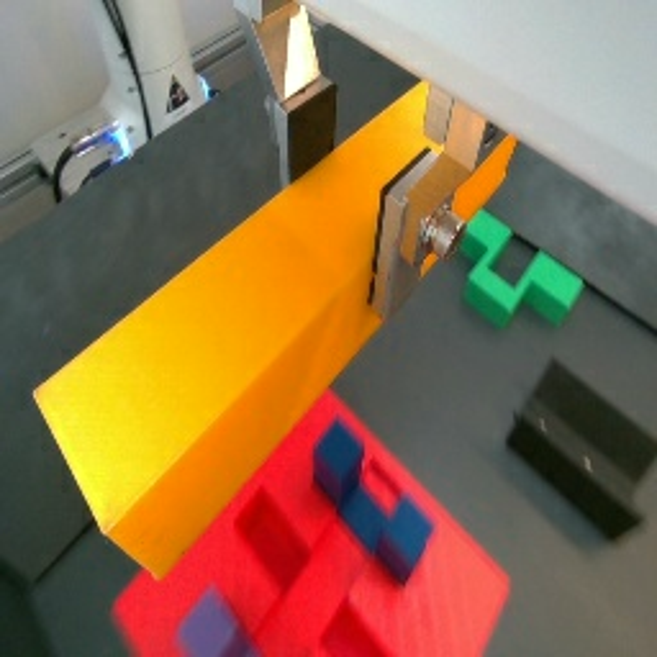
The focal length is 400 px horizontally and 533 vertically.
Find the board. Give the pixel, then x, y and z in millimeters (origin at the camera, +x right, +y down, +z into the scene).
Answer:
(283, 553), at (-35, 156, 376)

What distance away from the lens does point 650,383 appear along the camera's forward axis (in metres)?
0.474

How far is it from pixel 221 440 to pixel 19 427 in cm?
34.5

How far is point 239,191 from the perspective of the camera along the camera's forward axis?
1.562ft

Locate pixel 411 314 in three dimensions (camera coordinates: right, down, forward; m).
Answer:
(0.118, -0.017, 0.522)

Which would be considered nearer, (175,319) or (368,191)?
(175,319)

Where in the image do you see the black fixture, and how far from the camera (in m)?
[586, 445], 0.432 m

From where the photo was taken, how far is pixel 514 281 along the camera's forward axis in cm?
54.7

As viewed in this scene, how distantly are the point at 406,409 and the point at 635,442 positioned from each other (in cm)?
23.2

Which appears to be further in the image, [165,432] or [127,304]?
[127,304]

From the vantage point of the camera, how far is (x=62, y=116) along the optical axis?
712mm

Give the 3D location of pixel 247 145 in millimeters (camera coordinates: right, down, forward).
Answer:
(-88, -168, 481)

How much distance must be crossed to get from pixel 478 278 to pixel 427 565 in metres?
0.287

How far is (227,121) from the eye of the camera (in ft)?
1.531

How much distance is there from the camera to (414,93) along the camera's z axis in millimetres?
194

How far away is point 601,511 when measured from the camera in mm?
382

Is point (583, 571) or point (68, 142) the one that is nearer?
point (583, 571)

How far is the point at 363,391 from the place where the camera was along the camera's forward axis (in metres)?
0.470

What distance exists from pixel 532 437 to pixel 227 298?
0.378m

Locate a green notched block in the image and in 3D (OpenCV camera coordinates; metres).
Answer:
[555,283], at (0.297, -0.045, 0.505)
